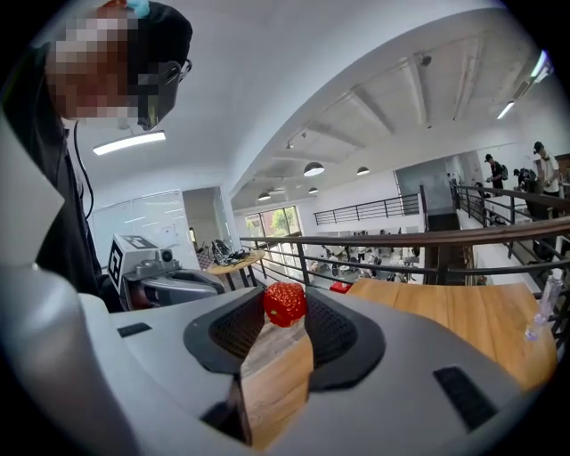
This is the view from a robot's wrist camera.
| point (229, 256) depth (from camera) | 169 cm. |
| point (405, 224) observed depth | 383 cm. |
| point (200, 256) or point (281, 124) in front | Point (281, 124). |
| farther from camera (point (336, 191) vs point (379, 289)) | Point (336, 191). |
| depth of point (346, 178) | 509 cm. |
